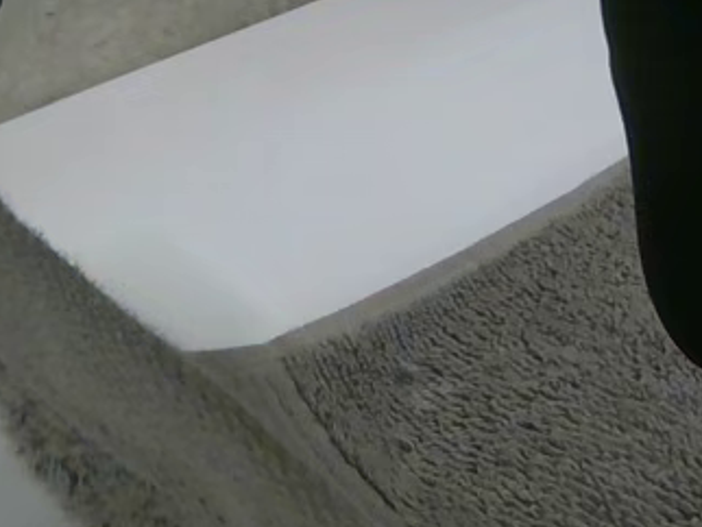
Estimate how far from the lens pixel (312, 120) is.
18.1 inches from the camera.
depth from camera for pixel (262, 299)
Pixel (262, 299) sits about 14.7 inches away.
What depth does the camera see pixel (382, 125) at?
That's 17.8 inches.
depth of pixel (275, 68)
Roughly 20.0 inches from the viewpoint.
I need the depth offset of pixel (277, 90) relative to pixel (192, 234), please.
It's 3.2 inches deeper.
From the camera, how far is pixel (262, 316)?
14.4 inches or so.
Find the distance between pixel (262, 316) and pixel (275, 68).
It comes to 7.8 inches.
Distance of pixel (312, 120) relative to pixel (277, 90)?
1.7 inches
